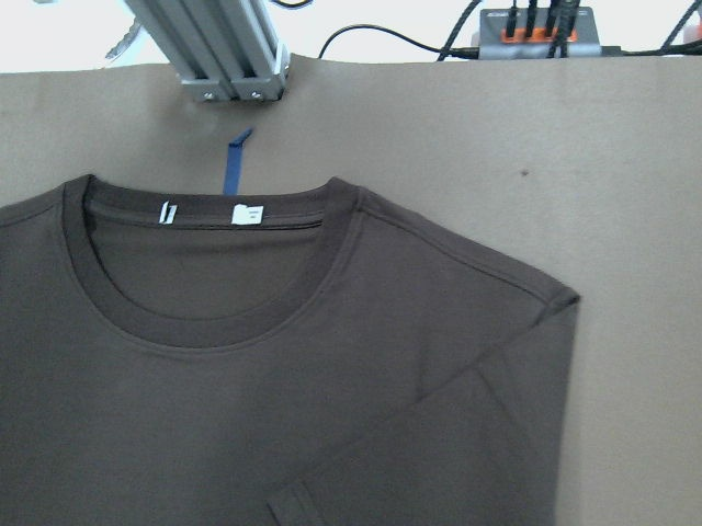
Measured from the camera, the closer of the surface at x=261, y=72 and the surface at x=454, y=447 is the surface at x=454, y=447.
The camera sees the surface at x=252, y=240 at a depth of 31.9 cm.
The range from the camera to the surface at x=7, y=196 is 35.0 cm.
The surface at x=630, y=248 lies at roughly 28.9 cm from the camera.
